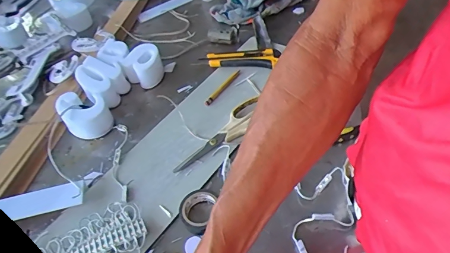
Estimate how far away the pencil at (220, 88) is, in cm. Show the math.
Edge pixels: (239, 70), (205, 104)
Physical span across the view ≈ 8.3 cm
Span in pixels = √((239 - 205)² + (104 - 70)²) = 48 px
Focal length ≈ 370 px
Distance = focal length · physical span / span in pixels = 370 · 8.3 / 48 = 64.0 cm
